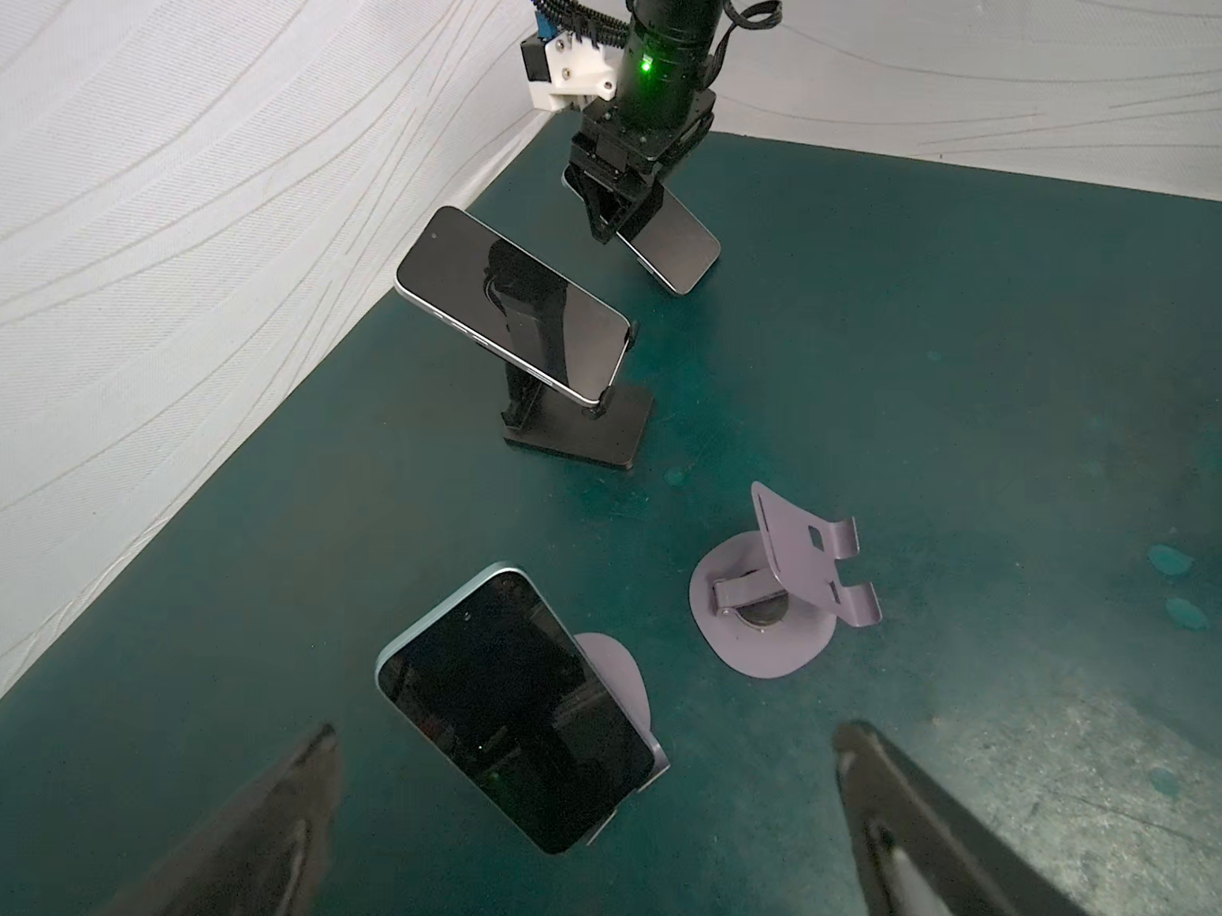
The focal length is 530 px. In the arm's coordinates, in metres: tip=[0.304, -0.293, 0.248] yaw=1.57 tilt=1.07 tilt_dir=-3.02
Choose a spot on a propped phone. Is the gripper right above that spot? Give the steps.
Propped phone: pixel (488, 675)
Where the gripper would land: (677, 806)
Error right in the image ≈ -0.066 m
Error up in the image ≈ 0.041 m
Image right, in the arm's axes = (cos(yaw), sin(yaw)) = (cos(1.57), sin(1.57)) = (0.001, 1.000)
Image up, in the arm's axes = (-sin(yaw), cos(yaw)) = (-1.000, 0.001)
Move = error right * image right + error up * image up = -0.066 * (0.001, 1.000) + 0.041 * (-1.000, 0.001) = (-0.041, -0.066) m
New position = tip + move = (0.304, -0.293) + (-0.041, -0.066) = (0.263, -0.359) m
Length of the move = sqrt((-0.041)^2 + (-0.066)^2) = 0.078 m
Lined up (within 0.02 m)? 0.078 >= 0.02, so no
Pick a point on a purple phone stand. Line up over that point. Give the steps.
Purple phone stand: pixel (750, 608)
Where the gripper would land: (677, 806)
Error right in the image ≈ 0.055 m
Error up in the image ≈ 0.095 m
Image right, in the arm's axes = (cos(yaw), sin(yaw)) = (cos(1.57), sin(1.57)) = (0.001, 1.000)
Image up, in the arm's axes = (-sin(yaw), cos(yaw)) = (-1.000, 0.001)
Move = error right * image right + error up * image up = 0.055 * (0.001, 1.000) + 0.095 * (-1.000, 0.001) = (-0.095, 0.055) m
New position = tip + move = (0.304, -0.293) + (-0.095, 0.055) = (0.209, -0.238) m
Length of the move = sqrt((-0.095)^2 + 0.055^2) = 0.110 m
Lined up to begin with (within 0.02 m)? 0.110 >= 0.02, so no
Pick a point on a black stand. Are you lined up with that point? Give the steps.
Black stand: pixel (598, 435)
Where the gripper would land: (677, 806)
Error right in the image ≈ -0.036 m
Error up in the image ≈ 0.231 m
Image right, in the arm's axes = (cos(yaw), sin(yaw)) = (cos(1.57), sin(1.57)) = (0.001, 1.000)
Image up, in the arm's axes = (-sin(yaw), cos(yaw)) = (-1.000, 0.001)
Move = error right * image right + error up * image up = -0.036 * (0.001, 1.000) + 0.231 * (-1.000, 0.001) = (-0.231, -0.036) m
New position = tip + move = (0.304, -0.293) + (-0.231, -0.036) = (0.073, -0.329) m
Length of the move = sqrt((-0.231)^2 + (-0.036)^2) = 0.234 m
Lined up (within 0.02 m)? 0.234 >= 0.02, so no
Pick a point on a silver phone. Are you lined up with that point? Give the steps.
Silver phone: pixel (467, 273)
Where the gripper would land: (677, 806)
Error right in the image ≈ -0.093 m
Error up in the image ≈ 0.262 m
Image right, in the arm's axes = (cos(yaw), sin(yaw)) = (cos(1.57), sin(1.57)) = (0.001, 1.000)
Image up, in the arm's axes = (-sin(yaw), cos(yaw)) = (-1.000, 0.001)
Move = error right * image right + error up * image up = -0.093 * (0.001, 1.000) + 0.262 * (-1.000, 0.001) = (-0.262, -0.093) m
New position = tip + move = (0.304, -0.293) + (-0.262, -0.093) = (0.042, -0.386) m
Length of the move = sqrt((-0.262)^2 + (-0.093)^2) = 0.278 m
Lined up (within 0.02 m)? 0.278 >= 0.02, so no
